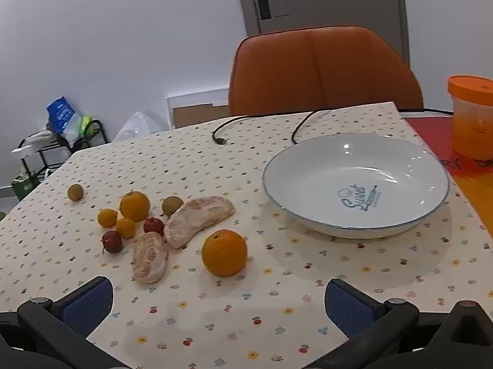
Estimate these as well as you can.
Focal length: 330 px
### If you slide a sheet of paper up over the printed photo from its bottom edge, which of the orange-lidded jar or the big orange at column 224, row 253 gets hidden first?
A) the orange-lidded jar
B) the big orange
B) the big orange

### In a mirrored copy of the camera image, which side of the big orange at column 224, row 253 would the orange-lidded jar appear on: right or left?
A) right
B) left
B) left

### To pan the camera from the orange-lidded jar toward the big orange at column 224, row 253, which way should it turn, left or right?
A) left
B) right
A) left

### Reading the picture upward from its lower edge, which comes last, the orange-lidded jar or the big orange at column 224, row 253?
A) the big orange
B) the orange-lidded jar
B) the orange-lidded jar

